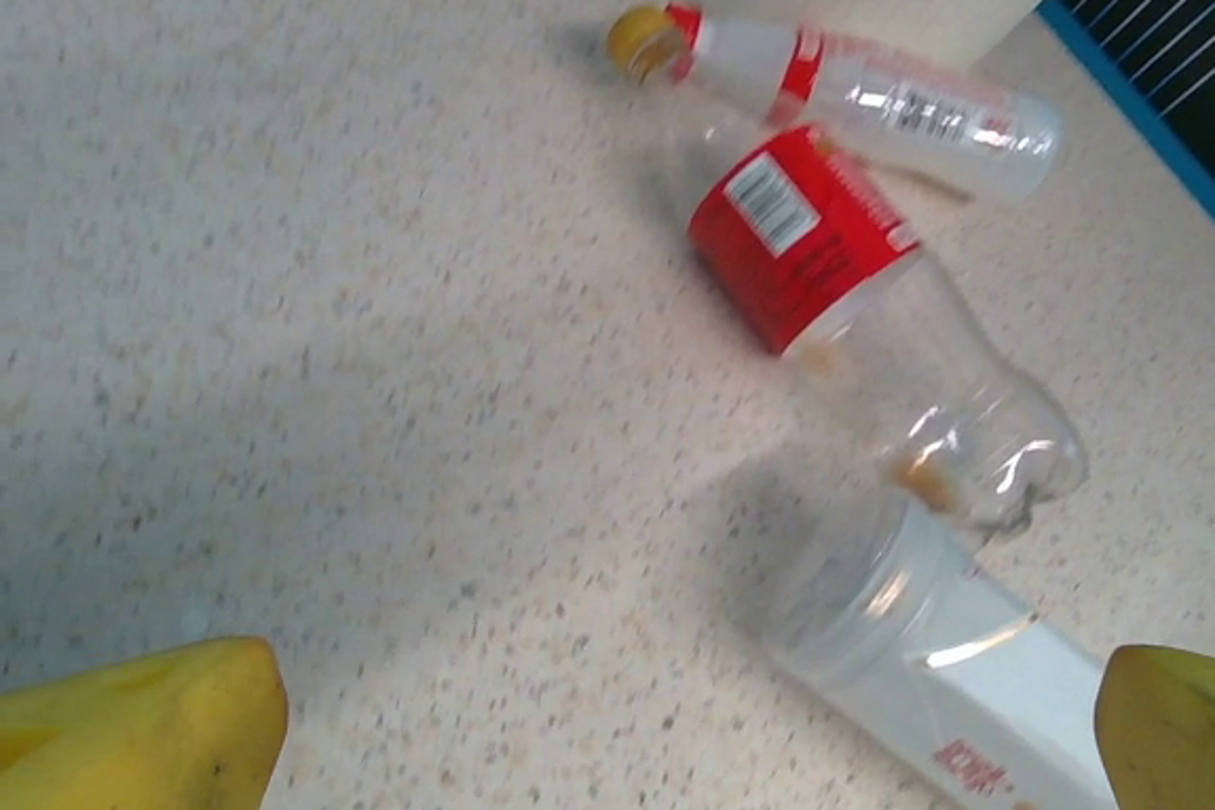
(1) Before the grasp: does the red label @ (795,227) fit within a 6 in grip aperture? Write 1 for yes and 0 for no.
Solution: 1
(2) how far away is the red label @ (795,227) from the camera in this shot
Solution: 29.9 cm
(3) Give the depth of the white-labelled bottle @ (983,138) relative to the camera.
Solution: 40.4 cm
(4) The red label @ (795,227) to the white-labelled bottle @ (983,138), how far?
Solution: 16.5 cm
